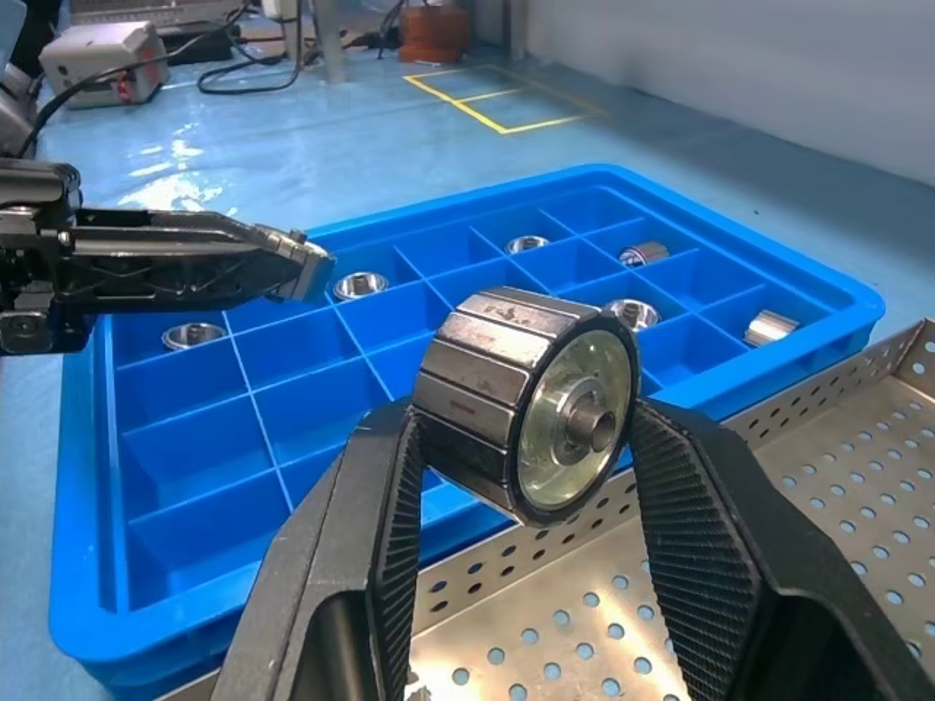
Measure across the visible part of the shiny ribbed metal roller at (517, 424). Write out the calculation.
True size ≈ 3.5 cm
Opposite edges: (498, 508), (547, 297)
Size in pixels = √((547 - 498)² + (508 - 297)²) = 217 px
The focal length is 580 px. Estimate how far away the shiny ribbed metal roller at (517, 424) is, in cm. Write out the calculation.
Distance from the camera = focal length × true size / size in pixels = 580 × 3.5 / 217 = 9.4 cm
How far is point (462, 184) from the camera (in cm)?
55.8
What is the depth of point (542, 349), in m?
0.088
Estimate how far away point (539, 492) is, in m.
0.094
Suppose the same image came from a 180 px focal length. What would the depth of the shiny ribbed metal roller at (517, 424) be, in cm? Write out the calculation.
Distance from the camera = focal length × true size / size in pixels = 180 × 3.5 / 217 = 2.9 cm
